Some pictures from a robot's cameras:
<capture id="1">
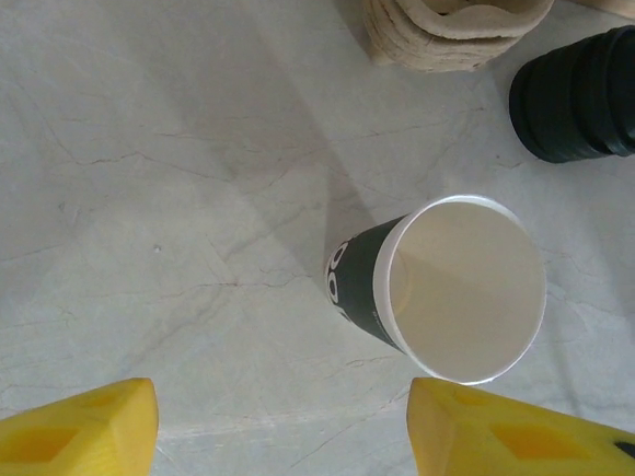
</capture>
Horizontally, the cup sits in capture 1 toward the right.
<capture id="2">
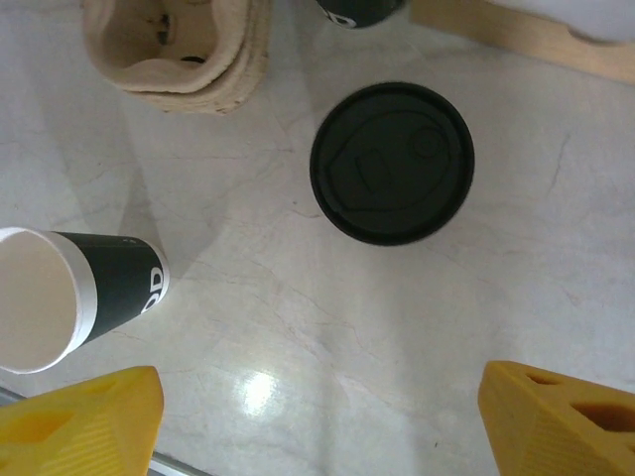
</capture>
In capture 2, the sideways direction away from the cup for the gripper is right.
